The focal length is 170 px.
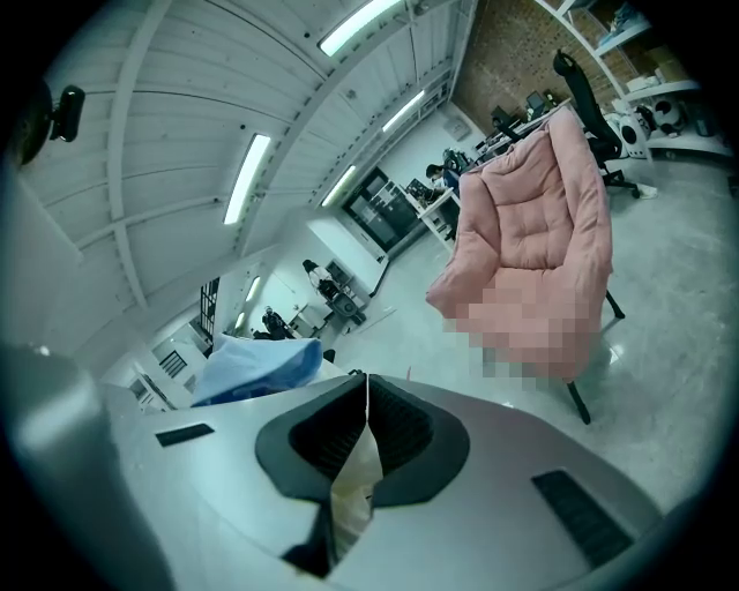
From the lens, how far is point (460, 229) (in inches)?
30.72

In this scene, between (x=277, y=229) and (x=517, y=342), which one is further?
(x=277, y=229)

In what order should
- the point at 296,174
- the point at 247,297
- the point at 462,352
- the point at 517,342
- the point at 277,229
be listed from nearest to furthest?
the point at 517,342
the point at 462,352
the point at 296,174
the point at 277,229
the point at 247,297

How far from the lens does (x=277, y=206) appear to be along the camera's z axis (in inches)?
124.69

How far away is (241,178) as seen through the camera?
1441mm

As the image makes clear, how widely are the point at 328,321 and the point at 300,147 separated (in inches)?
148.66

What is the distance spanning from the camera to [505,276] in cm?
64.5

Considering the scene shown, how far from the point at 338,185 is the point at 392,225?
7.556 ft

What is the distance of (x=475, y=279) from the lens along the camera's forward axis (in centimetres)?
68.1

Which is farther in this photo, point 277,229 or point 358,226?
point 358,226

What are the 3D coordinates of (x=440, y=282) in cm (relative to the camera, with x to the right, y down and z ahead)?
(30.6, -4.8, 71.9)

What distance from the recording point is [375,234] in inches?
223.28

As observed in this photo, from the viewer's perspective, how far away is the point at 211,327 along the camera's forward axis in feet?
17.830

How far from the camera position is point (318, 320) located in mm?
4893

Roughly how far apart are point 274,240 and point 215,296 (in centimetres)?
266.4

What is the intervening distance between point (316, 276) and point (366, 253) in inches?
88.49

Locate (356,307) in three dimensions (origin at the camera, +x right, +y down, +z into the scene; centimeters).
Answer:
(-24.6, 27.1, 329.4)
